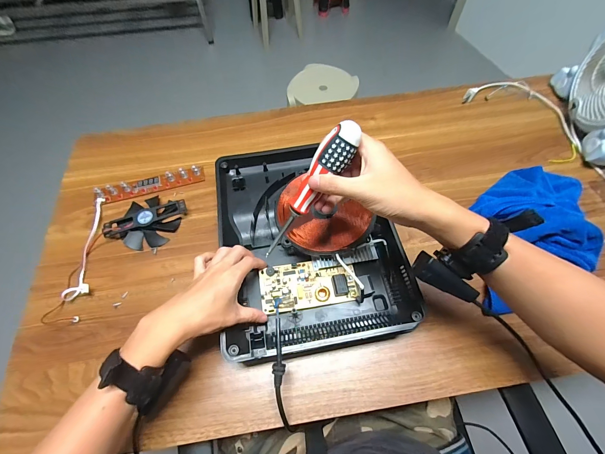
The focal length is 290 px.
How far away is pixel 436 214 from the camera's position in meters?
0.290

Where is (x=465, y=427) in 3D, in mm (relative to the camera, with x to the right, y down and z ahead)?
(347, 428, 622)

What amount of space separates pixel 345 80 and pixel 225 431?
3.852 feet

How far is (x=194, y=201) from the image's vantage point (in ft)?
1.810

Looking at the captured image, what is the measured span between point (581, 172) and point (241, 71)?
236.2cm

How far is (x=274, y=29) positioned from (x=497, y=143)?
94.82 inches

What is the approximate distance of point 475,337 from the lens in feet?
1.407

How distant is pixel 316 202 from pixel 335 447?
0.421 metres

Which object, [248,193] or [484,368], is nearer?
[484,368]

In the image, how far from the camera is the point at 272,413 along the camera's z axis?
38.9 cm

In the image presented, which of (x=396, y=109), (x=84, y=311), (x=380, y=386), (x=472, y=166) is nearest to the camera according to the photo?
(x=380, y=386)

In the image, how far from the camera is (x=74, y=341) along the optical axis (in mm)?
444

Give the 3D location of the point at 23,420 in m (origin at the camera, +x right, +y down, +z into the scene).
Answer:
(-0.382, 0.265, 0.401)

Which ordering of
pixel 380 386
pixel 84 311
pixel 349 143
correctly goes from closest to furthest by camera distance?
pixel 349 143 → pixel 380 386 → pixel 84 311

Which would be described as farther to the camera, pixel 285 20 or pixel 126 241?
pixel 285 20

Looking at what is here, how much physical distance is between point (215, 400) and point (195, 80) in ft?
8.256

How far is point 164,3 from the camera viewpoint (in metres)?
2.055

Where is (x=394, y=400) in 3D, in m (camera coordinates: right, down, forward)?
(0.124, 0.233, 0.393)

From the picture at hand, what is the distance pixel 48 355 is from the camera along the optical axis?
1.426 feet

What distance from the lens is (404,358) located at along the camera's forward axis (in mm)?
415

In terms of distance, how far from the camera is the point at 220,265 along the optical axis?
1.307ft

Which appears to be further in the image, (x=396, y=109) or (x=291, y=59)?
(x=291, y=59)

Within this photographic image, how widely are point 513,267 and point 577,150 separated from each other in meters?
0.525
